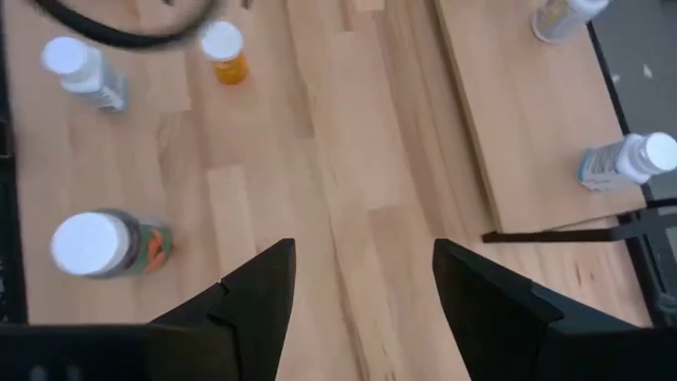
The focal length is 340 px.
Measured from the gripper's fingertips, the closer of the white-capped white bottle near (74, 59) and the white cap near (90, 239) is the white cap.
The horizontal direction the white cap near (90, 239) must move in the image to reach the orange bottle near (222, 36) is right.
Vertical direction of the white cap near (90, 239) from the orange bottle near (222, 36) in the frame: down
